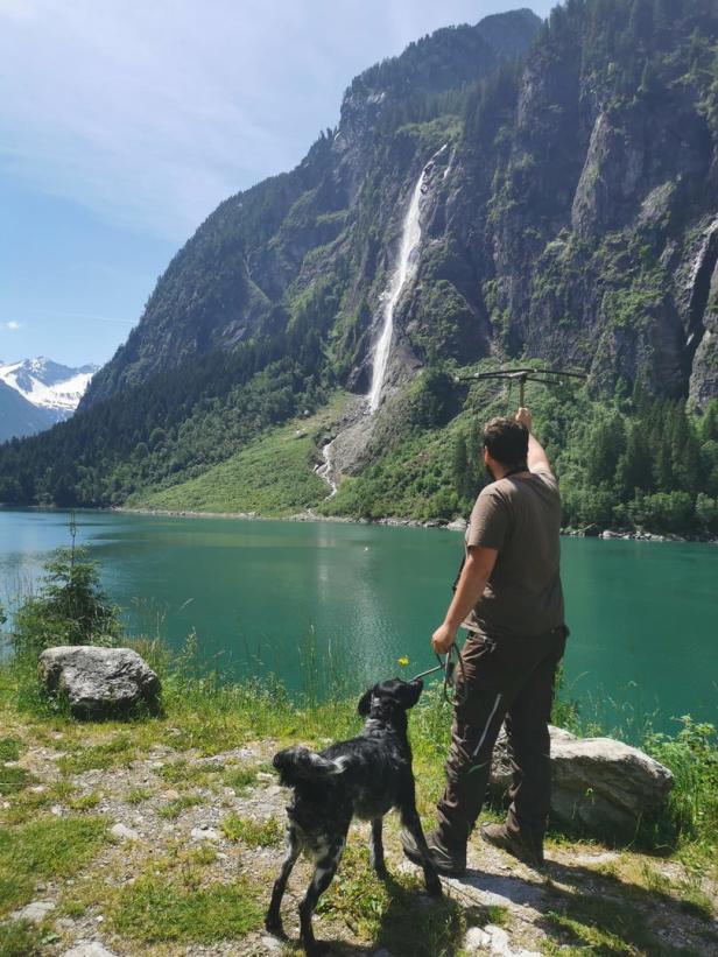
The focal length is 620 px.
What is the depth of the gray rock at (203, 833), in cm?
514.5
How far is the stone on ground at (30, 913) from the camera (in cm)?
397.7
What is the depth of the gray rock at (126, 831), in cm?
510.5
